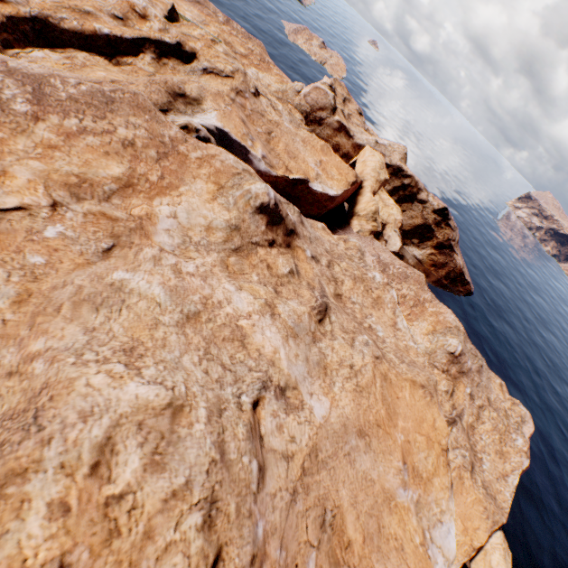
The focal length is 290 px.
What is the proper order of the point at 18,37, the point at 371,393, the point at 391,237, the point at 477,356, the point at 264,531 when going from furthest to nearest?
the point at 391,237 > the point at 477,356 > the point at 18,37 > the point at 371,393 > the point at 264,531

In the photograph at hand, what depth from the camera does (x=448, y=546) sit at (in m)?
15.2

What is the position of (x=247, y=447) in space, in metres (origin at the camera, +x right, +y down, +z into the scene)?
(-1.43, 6.51, 11.48)

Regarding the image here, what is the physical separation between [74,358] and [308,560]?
12234 millimetres

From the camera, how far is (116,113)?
18441mm

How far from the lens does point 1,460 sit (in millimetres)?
7691

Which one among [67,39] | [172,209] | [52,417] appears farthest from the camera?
[67,39]

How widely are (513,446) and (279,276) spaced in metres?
31.7

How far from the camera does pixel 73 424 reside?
8742 mm

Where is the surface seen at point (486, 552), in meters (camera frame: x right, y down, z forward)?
(17.25, 22.84, 24.40)

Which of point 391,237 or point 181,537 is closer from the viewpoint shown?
point 181,537

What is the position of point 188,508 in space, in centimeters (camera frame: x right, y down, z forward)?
(-305, 719, 922)

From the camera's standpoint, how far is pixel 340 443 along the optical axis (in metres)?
14.9

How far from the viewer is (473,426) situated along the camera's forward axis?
30.8 metres

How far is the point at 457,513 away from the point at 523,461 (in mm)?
10718

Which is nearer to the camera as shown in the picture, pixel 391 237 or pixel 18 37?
pixel 18 37

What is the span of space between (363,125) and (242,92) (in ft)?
131

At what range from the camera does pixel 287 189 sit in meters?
32.7

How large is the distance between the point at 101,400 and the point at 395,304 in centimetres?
2347

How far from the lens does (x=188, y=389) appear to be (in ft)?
37.1

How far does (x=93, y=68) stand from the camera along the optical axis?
23.6 meters

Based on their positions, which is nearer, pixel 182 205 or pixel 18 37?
pixel 182 205

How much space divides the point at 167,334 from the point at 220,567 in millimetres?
8399
